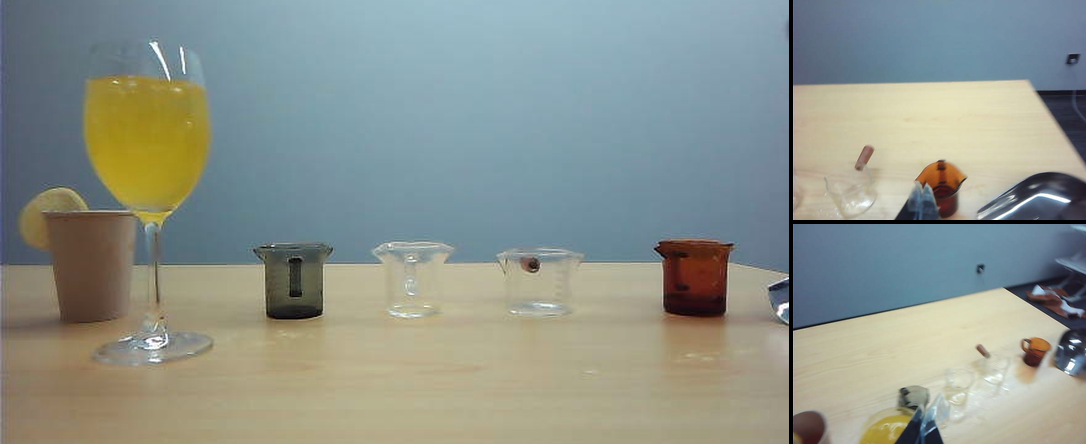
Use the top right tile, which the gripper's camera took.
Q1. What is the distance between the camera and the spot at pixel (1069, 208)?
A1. The camera is 27.7 cm from the spot at pixel (1069, 208).

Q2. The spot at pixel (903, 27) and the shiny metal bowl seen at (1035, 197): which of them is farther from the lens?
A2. The more distant is the spot at pixel (903, 27).

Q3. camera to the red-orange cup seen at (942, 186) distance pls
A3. Its depth is about 33.2 cm.

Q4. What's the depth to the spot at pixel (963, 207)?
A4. It's about 32.0 cm away.

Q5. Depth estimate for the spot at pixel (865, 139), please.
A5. Close to 45.5 cm.

